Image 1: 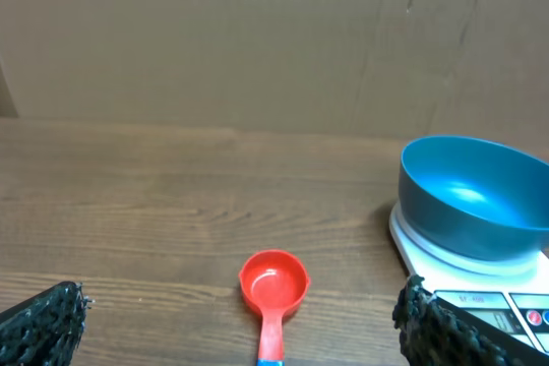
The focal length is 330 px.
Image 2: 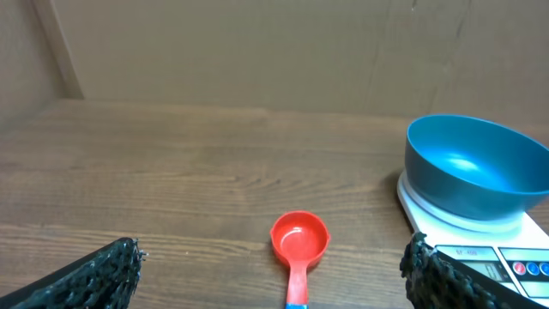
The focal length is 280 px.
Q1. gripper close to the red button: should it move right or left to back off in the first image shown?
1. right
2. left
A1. 2

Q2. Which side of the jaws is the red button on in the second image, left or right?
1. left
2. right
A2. 2

